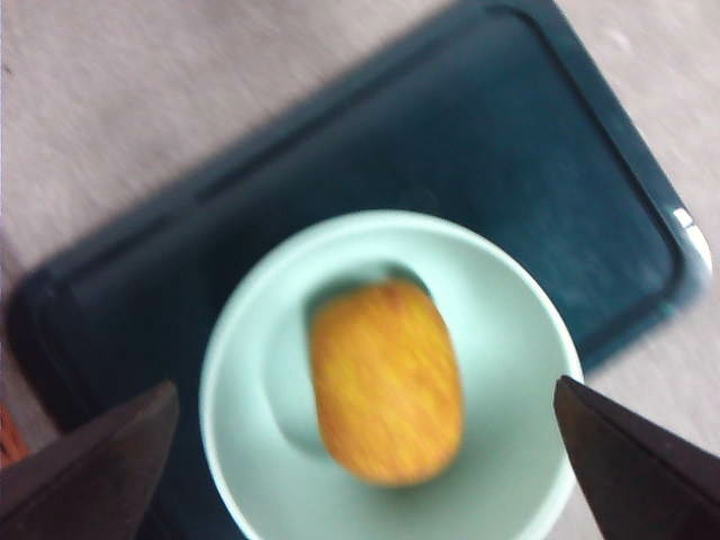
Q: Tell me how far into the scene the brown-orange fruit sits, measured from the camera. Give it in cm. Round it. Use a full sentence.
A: The distance between the camera and the brown-orange fruit comes out to 18 centimetres.
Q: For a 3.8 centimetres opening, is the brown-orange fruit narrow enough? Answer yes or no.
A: No.
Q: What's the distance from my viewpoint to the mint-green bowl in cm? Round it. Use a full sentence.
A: The photo places the mint-green bowl at a depth of 18 centimetres.
